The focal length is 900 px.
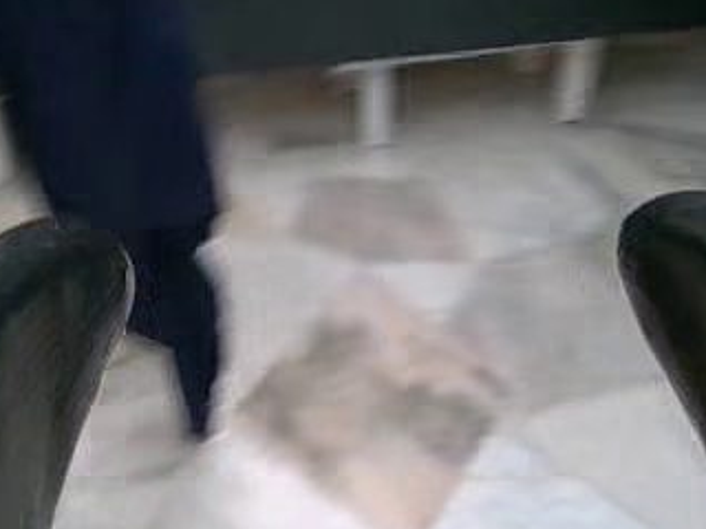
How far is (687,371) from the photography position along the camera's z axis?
9.4 centimetres

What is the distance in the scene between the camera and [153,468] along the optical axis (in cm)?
107.3

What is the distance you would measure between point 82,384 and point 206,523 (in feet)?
3.197

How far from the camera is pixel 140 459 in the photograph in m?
1.086

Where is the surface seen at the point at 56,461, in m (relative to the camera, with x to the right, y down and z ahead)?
(-0.028, 0.018, 0.080)

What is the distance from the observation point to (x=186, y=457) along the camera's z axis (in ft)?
3.573

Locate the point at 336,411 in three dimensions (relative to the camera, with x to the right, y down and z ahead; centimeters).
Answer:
(-2.1, 19.0, 114.8)

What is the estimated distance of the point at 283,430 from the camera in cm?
112.1

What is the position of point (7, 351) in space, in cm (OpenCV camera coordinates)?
(-2.7, 0.7, 6.6)

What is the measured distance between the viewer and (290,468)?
1.072 m

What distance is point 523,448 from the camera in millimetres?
1096

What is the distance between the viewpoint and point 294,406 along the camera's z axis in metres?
1.155

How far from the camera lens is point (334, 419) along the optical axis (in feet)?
3.731
